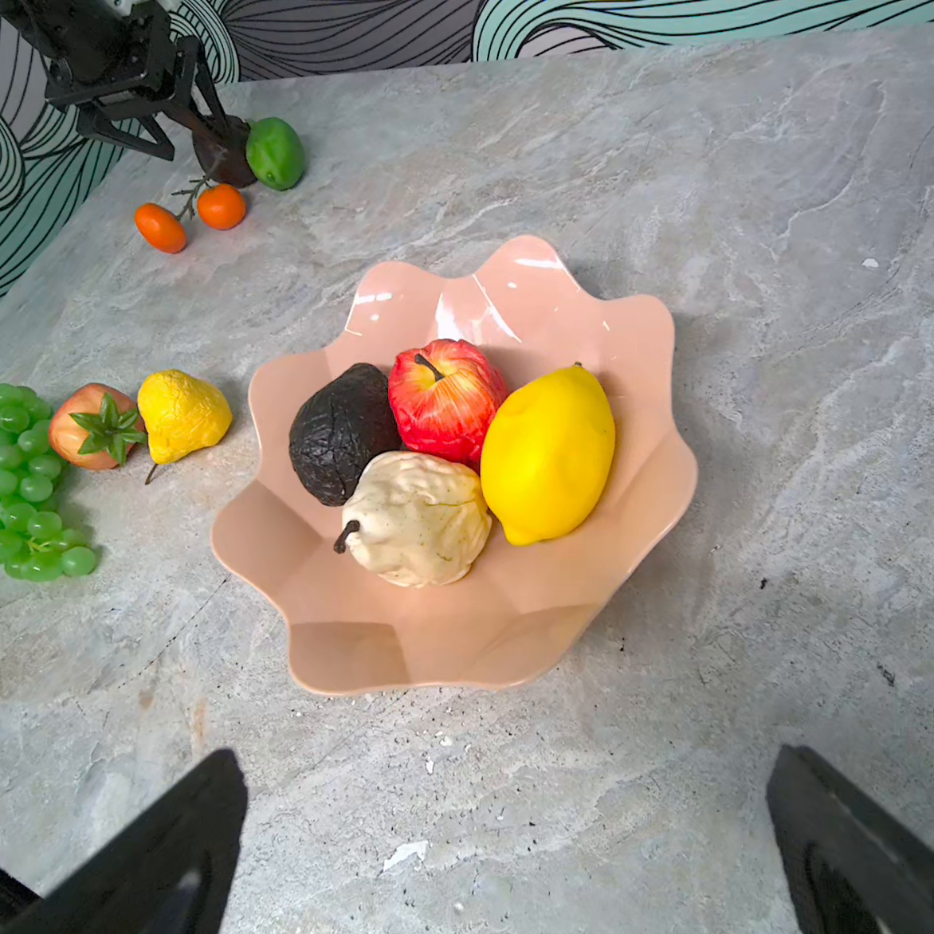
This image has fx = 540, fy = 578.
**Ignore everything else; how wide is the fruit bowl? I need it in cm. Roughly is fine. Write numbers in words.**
twenty-four centimetres

